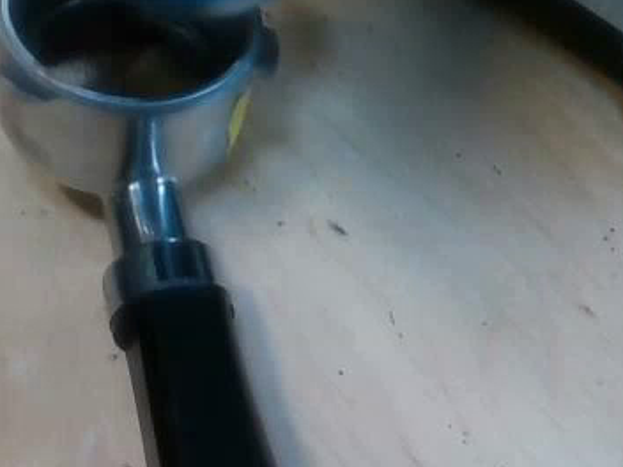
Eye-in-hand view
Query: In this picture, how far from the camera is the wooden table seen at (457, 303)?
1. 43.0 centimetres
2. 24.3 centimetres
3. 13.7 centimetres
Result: 2.
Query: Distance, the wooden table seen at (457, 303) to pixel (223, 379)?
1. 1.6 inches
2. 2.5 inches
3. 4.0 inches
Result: 2.
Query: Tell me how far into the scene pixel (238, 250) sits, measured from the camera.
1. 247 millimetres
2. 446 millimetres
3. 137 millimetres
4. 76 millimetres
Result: 1.
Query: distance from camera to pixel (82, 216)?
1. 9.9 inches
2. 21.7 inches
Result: 1.
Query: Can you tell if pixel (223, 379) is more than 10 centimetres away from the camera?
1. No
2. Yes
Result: 2.
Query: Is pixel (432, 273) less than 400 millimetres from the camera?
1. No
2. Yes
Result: 2.
